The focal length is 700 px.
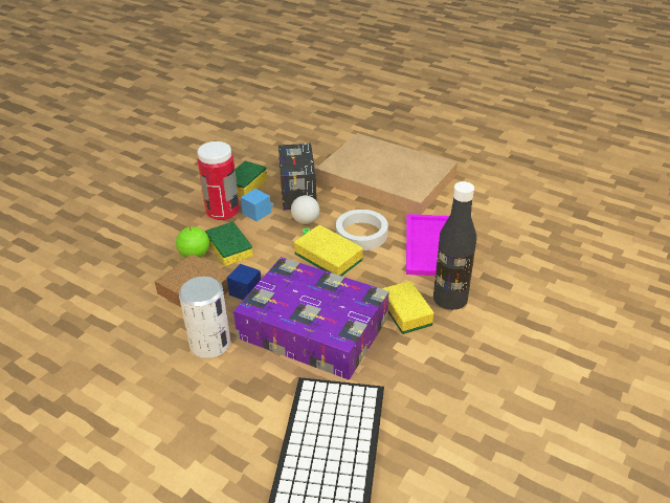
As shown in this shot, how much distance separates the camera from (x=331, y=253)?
1.265 metres

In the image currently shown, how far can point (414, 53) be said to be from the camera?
202.2cm

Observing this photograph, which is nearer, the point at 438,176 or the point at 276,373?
the point at 276,373

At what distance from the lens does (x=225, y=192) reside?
135.5 centimetres

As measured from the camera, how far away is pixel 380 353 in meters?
1.114

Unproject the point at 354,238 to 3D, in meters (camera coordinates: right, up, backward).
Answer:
(0.036, 0.025, -1.309)

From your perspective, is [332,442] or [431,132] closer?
[332,442]

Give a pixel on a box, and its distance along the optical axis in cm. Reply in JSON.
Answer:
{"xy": [386, 173], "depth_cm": 146.3}

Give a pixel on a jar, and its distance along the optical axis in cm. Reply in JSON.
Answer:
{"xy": [218, 180], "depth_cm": 133.4}

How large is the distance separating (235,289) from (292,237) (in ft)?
0.637

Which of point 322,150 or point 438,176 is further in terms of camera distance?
point 322,150

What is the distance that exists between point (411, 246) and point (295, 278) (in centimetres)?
26.9

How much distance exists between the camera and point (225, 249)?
1.284m

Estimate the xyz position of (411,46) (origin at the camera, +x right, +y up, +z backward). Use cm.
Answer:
(22.8, 60.6, -206.3)

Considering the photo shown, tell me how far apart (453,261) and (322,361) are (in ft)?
0.868

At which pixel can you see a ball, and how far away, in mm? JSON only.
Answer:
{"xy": [305, 210], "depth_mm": 1346}

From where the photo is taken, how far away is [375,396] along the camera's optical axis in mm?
1025

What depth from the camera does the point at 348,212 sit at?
1.374 meters

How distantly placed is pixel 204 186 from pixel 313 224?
22.4cm

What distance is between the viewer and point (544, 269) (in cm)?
126.9
